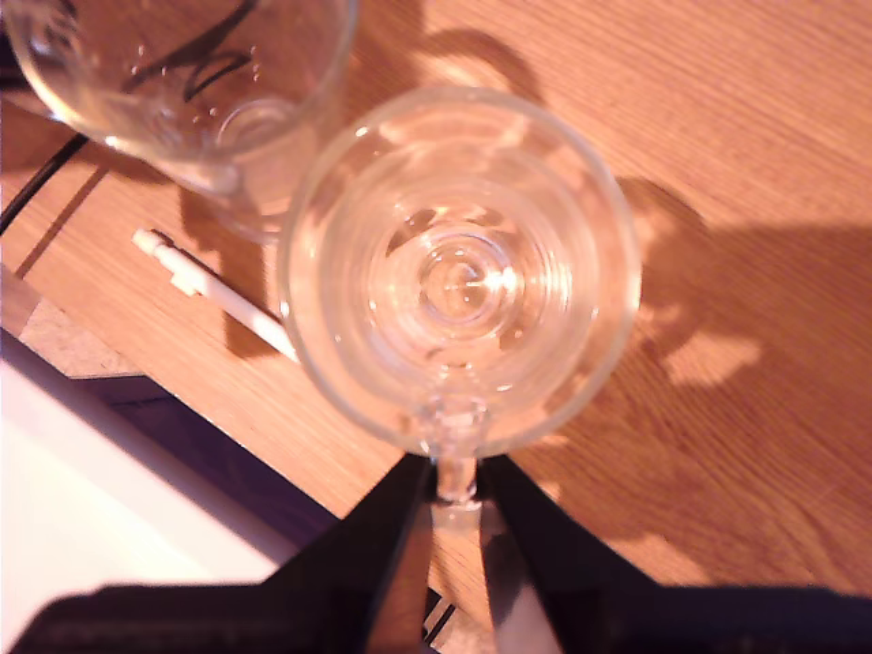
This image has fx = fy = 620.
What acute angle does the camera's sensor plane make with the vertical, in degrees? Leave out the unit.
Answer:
82
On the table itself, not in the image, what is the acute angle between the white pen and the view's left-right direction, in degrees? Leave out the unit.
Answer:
34
